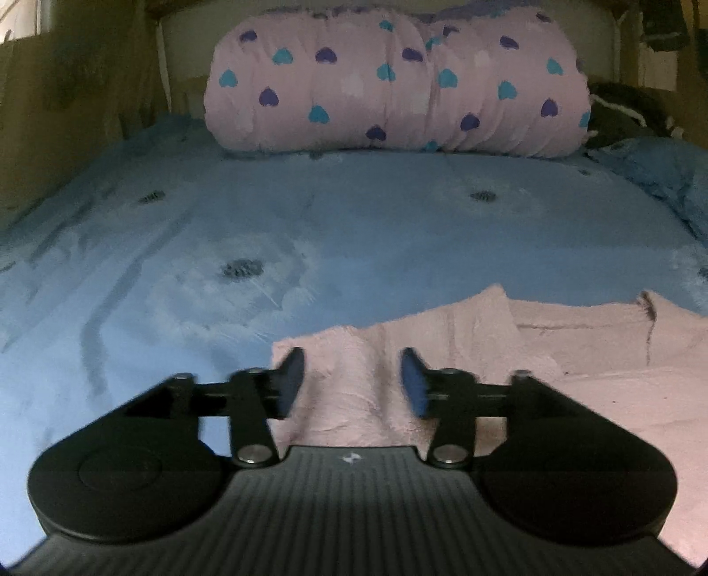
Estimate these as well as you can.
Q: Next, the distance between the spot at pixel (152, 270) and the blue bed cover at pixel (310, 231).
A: 0.191 metres
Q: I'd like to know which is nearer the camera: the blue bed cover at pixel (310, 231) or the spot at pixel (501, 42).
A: the blue bed cover at pixel (310, 231)
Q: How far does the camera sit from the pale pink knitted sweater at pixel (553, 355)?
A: 0.199 metres
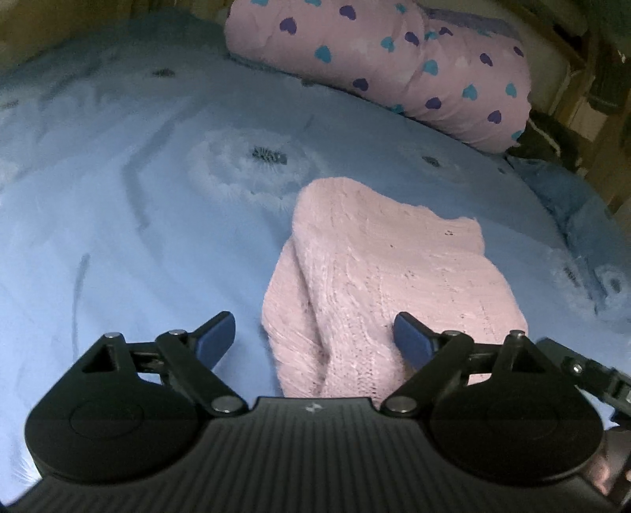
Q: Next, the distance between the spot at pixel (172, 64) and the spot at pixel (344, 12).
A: 0.422 metres
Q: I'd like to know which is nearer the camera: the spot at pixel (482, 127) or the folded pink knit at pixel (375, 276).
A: the folded pink knit at pixel (375, 276)
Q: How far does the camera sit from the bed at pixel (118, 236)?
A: 0.208 metres
